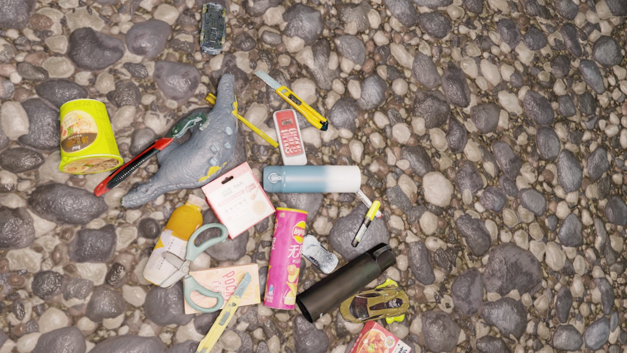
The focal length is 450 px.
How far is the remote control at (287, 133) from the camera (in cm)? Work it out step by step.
Edge pixels: (283, 109), (296, 165)
True size parallel to the image plane ≈ 13.1 cm
Apparent size = √((296 − 283)² + (165 − 109)²) = 57 px
Depth = focal length × true size ÷ apparent size = 450 × 13.1 ÷ 57 = 103.4 cm
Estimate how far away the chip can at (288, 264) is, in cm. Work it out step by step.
Edge pixels: (292, 208), (278, 309)
True size parallel to the image plane ≈ 22.0 cm
Apparent size = √((292 − 278)² + (309 − 208)²) = 102 px
Depth = focal length × true size ÷ apparent size = 450 × 22.0 ÷ 102 = 97.1 cm
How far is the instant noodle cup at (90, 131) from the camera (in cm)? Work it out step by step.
Edge pixels: (90, 98), (90, 173)
True size parallel to the image plane ≈ 14.4 cm
Apparent size = 173 − 98 = 75 px
Depth = focal length × true size ÷ apparent size = 450 × 14.4 ÷ 75 = 86.4 cm
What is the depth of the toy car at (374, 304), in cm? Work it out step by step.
Edge pixels: (339, 310), (408, 298)
True size parallel to the image plane ≈ 15.9 cm
Apparent size = √((408 − 339)² + (310 − 298)²) = 70 px
Depth = focal length × true size ÷ apparent size = 450 × 15.9 ÷ 70 = 102.2 cm
